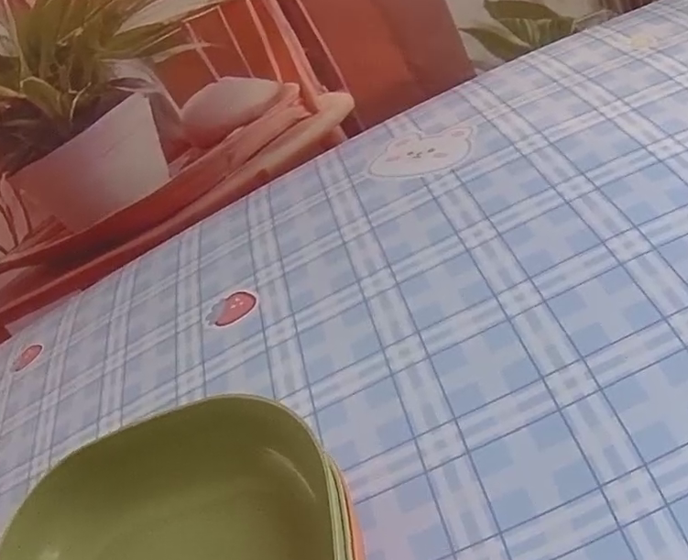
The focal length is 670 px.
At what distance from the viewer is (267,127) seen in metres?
0.595

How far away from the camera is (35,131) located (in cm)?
54.0

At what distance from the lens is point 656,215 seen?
0.896 feet

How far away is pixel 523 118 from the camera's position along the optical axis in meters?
0.372

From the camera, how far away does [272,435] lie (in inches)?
7.88

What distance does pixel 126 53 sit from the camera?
20.68 inches

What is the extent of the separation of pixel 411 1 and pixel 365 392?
0.412 m

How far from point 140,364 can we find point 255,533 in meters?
0.190

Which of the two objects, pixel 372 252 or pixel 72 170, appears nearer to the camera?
pixel 372 252

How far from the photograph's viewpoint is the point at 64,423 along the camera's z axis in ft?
1.172

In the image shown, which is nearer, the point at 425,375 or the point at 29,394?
the point at 425,375

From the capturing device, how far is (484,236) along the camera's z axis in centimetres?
31.1

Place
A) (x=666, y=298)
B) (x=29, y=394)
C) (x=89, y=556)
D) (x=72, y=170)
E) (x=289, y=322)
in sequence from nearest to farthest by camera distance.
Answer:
(x=89, y=556)
(x=666, y=298)
(x=289, y=322)
(x=29, y=394)
(x=72, y=170)

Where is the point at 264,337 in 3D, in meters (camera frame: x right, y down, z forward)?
(-0.038, 0.027, 0.329)

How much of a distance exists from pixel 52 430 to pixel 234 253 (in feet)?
0.480

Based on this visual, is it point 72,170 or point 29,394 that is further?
point 72,170

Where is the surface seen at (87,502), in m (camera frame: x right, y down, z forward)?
(-0.091, 0.075, 0.220)

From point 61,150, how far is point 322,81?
0.231m

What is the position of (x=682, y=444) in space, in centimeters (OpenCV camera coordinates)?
(10.8, 4.8, 19.6)

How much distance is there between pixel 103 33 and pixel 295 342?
349mm

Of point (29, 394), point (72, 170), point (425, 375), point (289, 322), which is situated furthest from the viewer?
point (72, 170)

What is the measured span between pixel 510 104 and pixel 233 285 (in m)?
0.192

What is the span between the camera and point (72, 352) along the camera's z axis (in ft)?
1.348
